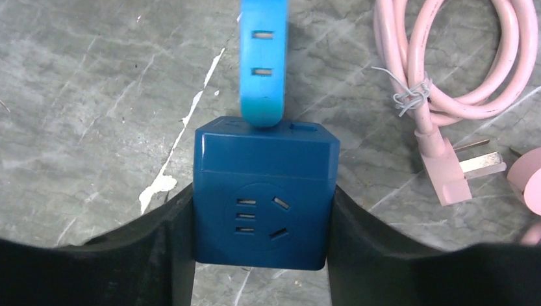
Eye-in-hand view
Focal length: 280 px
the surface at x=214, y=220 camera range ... 119 mm
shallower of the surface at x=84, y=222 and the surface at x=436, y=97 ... the surface at x=436, y=97
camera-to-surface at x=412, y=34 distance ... 129 mm
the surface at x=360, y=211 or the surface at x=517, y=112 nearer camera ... the surface at x=360, y=211
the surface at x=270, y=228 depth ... 119 mm
